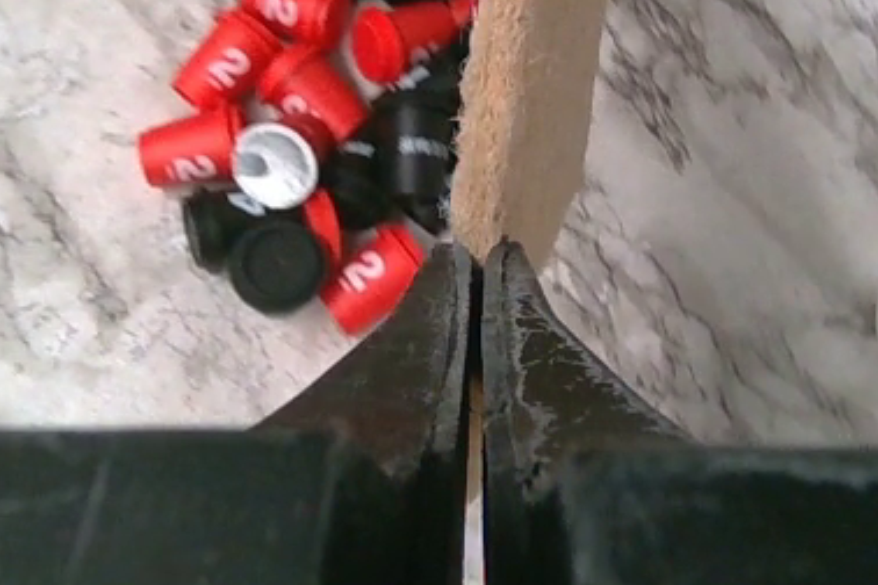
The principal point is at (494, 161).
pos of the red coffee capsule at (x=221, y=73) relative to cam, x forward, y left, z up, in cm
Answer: [38.5, 11.4, 3.7]
